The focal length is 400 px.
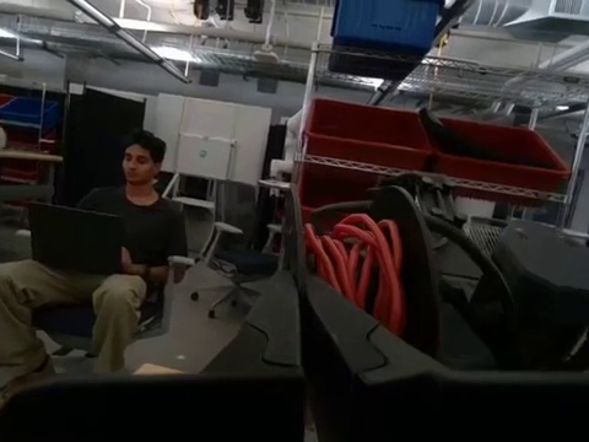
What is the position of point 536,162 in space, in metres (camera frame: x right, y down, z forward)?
(1.040, -0.251, 1.774)

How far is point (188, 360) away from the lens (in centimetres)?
224.1

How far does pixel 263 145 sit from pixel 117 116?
1.661 meters

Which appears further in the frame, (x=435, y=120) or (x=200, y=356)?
(x=200, y=356)

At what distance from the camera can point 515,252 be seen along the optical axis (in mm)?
229

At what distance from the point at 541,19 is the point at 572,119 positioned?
4.140ft

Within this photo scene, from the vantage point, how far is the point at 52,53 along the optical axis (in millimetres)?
5024

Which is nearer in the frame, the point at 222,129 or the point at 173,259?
the point at 173,259

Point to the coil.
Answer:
(356,265)

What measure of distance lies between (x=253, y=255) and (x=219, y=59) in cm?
286.0

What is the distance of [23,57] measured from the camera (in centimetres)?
499.5

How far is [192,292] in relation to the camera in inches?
132.26

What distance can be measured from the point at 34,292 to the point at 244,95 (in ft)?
13.526

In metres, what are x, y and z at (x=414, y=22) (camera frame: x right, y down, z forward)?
(0.468, -0.780, 1.596)

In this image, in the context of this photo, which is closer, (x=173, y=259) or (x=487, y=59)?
(x=173, y=259)

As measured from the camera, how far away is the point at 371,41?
1639 millimetres

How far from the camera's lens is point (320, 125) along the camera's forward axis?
6.502ft

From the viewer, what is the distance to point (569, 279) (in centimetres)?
21.4
